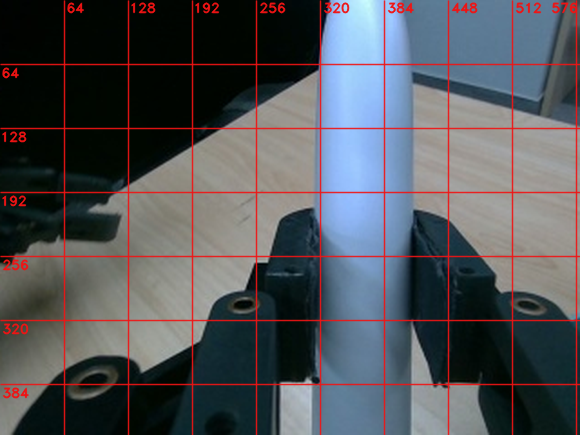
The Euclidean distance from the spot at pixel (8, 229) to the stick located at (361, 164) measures 274 mm.
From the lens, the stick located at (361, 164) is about 89 mm away.
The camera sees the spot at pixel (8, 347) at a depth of 345 mm.
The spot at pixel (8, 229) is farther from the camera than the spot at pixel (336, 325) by 184 mm.
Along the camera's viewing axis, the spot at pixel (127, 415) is 55 mm out.
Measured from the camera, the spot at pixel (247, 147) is 482 mm away.
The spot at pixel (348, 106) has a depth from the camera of 89 mm.
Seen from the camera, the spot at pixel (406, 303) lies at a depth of 92 mm.
